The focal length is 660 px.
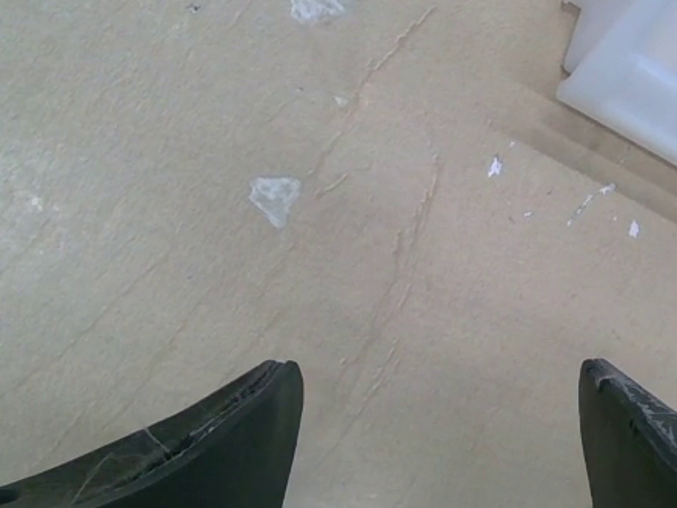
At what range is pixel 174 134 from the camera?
224 millimetres

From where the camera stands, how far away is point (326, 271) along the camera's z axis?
234mm

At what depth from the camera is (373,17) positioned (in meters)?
0.243

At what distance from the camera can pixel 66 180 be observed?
0.216m

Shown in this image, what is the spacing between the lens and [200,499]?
0.317ft

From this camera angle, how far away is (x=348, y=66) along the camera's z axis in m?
0.239

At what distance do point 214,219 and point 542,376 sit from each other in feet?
0.446

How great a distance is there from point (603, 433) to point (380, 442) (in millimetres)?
129

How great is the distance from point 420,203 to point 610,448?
14.5 cm

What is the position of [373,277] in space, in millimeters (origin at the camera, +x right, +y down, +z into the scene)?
(13, 9, 237)

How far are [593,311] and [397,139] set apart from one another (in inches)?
4.21

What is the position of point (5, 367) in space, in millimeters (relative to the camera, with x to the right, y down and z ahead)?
(-93, 33, 210)

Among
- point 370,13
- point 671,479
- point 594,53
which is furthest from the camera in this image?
point 370,13

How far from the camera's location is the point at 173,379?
0.220 meters

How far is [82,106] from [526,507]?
209 millimetres

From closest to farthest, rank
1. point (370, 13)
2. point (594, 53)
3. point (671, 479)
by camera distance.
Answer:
point (671, 479) → point (594, 53) → point (370, 13)

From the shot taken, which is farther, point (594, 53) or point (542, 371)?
point (542, 371)

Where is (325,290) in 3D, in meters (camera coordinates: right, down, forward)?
(-0.004, 0.013, 0.233)

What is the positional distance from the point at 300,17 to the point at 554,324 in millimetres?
149

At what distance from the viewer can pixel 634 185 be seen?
0.880ft

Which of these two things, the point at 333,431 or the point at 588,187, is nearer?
the point at 333,431

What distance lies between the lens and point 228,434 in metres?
0.107
